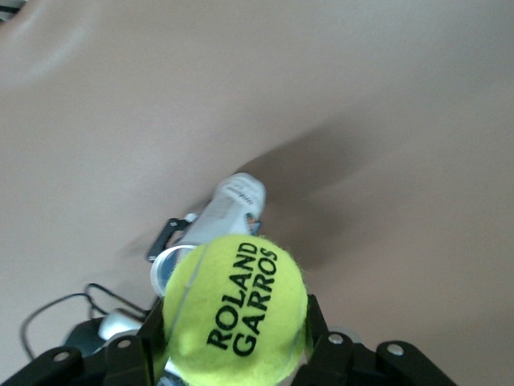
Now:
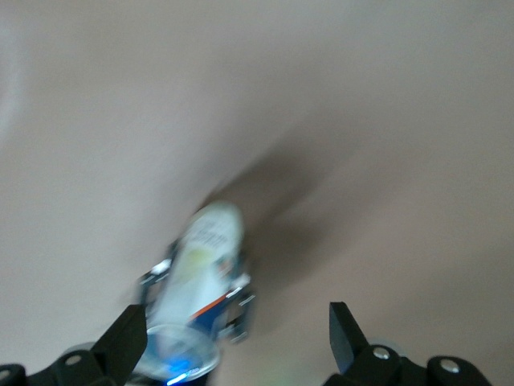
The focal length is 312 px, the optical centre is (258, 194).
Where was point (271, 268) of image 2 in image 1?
hidden
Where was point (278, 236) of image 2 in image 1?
[299, 217]
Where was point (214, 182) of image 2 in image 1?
[256, 150]
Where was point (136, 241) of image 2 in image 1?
[165, 191]
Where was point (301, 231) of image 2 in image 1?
[323, 217]
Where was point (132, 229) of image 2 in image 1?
[165, 178]
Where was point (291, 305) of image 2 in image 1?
hidden
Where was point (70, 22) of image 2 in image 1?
out of view
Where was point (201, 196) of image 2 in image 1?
[240, 161]
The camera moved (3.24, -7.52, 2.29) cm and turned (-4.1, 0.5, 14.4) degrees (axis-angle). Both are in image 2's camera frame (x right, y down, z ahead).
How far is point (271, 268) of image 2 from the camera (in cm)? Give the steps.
In image 1: hidden, so can't triangulate
Estimated depth ≈ 48.1 cm
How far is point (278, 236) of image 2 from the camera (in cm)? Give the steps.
In image 1: (299, 217)
Lens distortion: small
With the camera's turn undone = (299, 217) rotated by (4.1, -0.5, -14.4) degrees = (298, 184)
Disparity in y = 184 − 236 = -52 px
Pixels from centre = 184 − 194 = -10 px
Depth = (focal length × move down − pixels from centre × move ahead) ÷ disparity = (312 × (-7.52) − (-10) × 2.29) ÷ (-52) = (-2346.24 − (-22.9)) ÷ (-52) = -2323.34 ÷ (-52) = 44.7 cm
